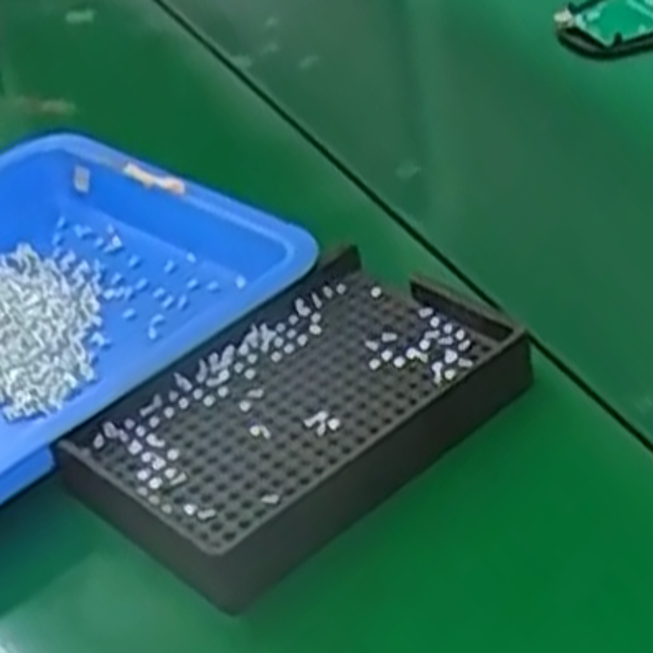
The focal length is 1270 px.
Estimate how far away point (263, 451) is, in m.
0.409
